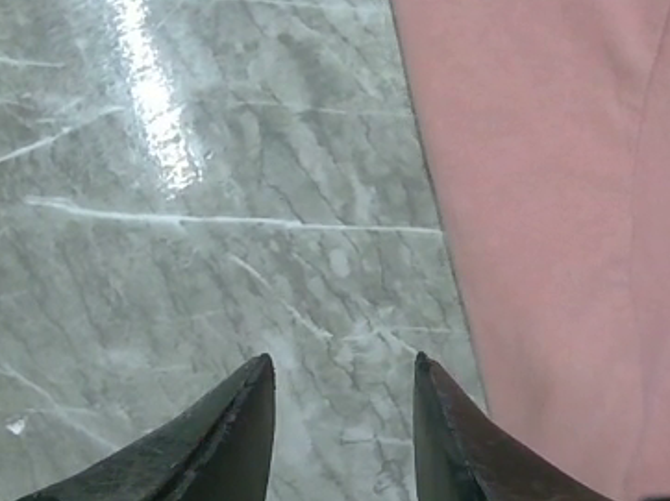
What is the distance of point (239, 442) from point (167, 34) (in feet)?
0.61

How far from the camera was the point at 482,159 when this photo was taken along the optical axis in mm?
249

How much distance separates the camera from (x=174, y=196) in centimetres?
26.1

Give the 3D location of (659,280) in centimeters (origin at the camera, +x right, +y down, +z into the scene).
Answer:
(11.2, 1.0, 24.6)

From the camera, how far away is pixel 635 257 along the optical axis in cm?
24.6

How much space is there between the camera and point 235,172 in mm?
259

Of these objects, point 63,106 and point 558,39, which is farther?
point 63,106

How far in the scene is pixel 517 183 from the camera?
24.8 centimetres

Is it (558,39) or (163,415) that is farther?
(163,415)

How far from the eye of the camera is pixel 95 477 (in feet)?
0.29

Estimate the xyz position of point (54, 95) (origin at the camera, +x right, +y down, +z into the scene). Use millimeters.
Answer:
(-99, -55, 265)

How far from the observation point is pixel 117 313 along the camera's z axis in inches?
10.41

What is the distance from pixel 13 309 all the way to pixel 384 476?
14.7 centimetres

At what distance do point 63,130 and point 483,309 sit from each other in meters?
0.16

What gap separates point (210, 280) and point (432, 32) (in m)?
0.12

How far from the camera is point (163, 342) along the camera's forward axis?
0.26 metres

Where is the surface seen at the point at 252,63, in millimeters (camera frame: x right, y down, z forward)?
(-28, -65, 258)

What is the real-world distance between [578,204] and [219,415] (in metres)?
0.17

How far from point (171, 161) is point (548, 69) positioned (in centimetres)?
13.3

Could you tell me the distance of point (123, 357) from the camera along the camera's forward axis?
26.4 centimetres
